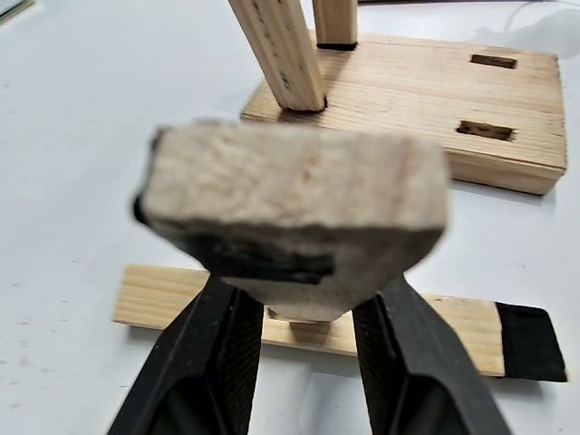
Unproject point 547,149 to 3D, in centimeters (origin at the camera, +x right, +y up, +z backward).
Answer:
(16.3, 5.5, -17.8)

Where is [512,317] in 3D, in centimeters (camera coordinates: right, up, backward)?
(10.7, -4.1, -13.7)

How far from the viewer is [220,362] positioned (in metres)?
0.06

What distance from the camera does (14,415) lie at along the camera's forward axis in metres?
0.15

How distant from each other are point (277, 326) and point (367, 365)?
75mm

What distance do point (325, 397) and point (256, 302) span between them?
3.51 inches

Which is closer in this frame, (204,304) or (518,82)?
(204,304)

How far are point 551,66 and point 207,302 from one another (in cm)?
31.6

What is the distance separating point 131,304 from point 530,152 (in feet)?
0.87

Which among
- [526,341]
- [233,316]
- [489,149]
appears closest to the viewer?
[233,316]

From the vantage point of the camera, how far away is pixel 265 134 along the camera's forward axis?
0.04m

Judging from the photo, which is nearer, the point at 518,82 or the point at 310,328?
the point at 310,328

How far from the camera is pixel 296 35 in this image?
0.553 ft

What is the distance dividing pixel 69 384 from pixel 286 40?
0.24 meters

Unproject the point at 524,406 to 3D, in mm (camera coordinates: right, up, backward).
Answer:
(106, -80, -126)

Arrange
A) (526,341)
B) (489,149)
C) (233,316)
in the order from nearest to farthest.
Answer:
(233,316)
(526,341)
(489,149)

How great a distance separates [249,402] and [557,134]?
246 mm

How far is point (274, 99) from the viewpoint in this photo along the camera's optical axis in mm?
230

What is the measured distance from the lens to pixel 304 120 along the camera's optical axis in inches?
8.51

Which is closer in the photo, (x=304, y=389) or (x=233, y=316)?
(x=233, y=316)

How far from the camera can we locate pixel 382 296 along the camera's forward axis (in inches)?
2.63

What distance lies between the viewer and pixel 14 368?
0.17 m

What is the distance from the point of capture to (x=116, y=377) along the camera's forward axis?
6.18 inches
